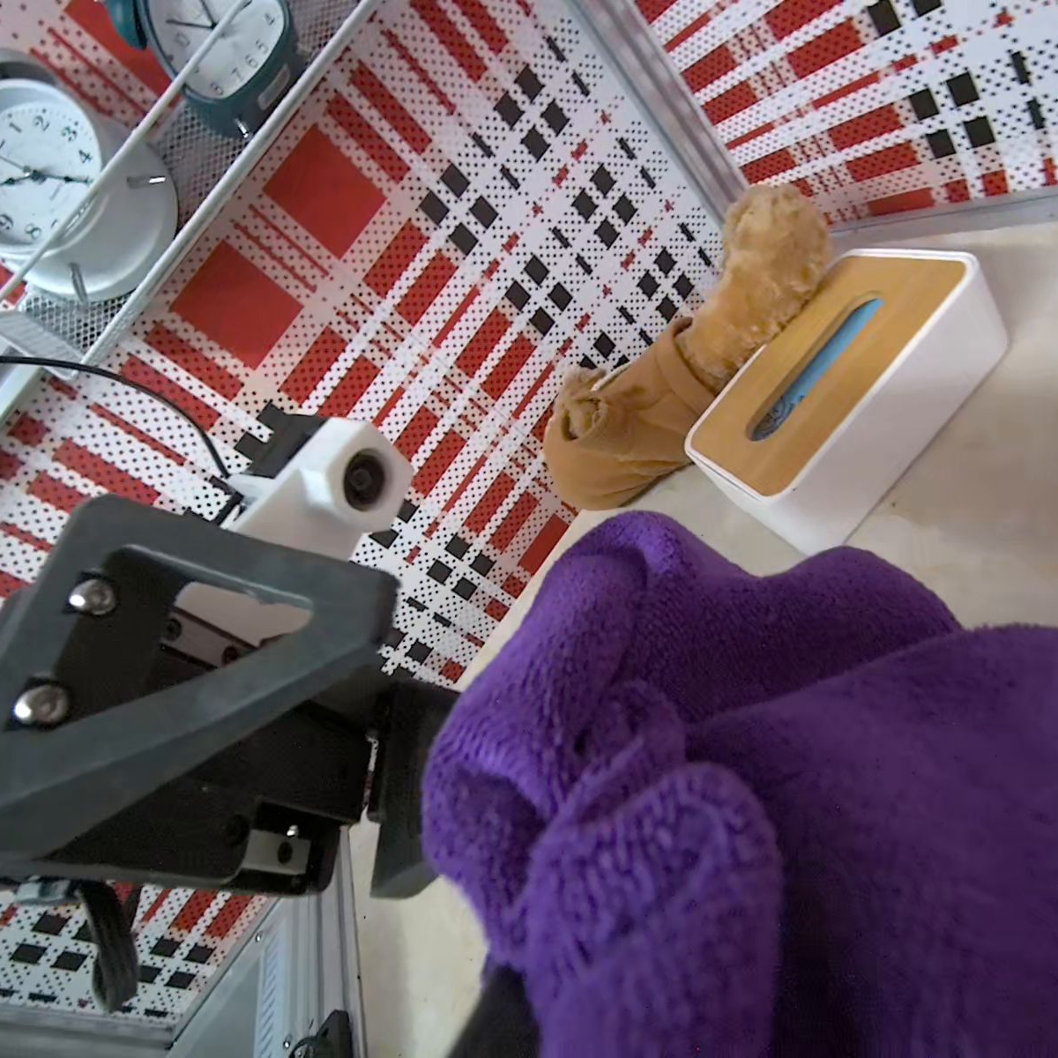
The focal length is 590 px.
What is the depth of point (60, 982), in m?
0.595
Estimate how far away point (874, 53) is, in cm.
45.5
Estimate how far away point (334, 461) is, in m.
0.197
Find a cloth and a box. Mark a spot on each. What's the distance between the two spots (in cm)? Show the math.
Cloth: pixel (622, 424), depth ≈ 46.2 cm
Box: pixel (839, 402), depth ≈ 35.4 cm
Gap in the image plane ≈ 12.6 cm
Depth gap = 46.2 - 35.4 = 10.8 cm
Distance = √(gap in the image plane² + depth gap²) = √(12.6² + 10.8²) = 16.6 cm
